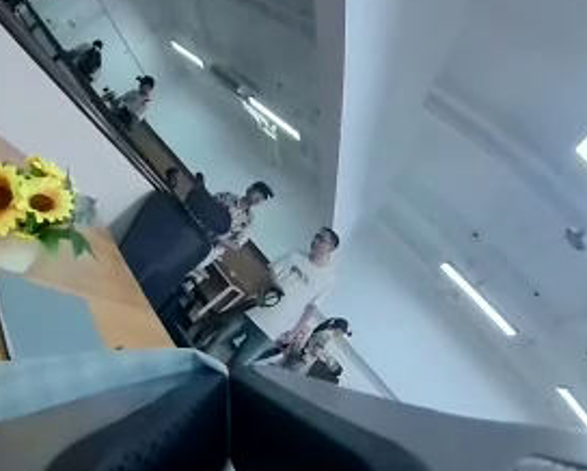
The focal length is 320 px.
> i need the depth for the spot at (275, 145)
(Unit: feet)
17.0 ft.
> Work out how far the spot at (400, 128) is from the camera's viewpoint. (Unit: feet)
10.2 ft.
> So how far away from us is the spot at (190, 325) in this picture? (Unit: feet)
6.6 ft.
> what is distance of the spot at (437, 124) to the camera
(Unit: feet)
10.3 ft.
